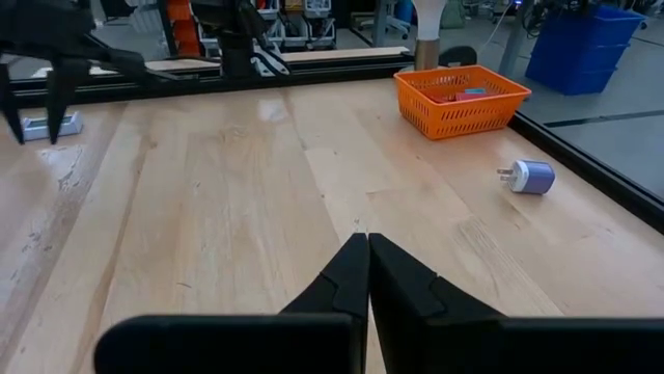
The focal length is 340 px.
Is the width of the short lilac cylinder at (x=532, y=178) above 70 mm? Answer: No
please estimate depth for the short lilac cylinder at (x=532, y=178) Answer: 347 mm
